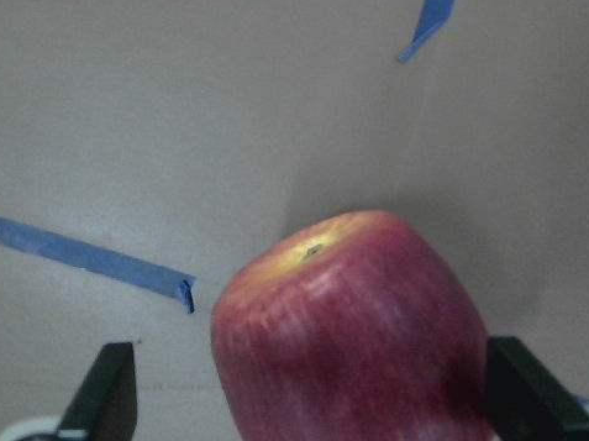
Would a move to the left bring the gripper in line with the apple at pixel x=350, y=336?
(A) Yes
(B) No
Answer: (B)
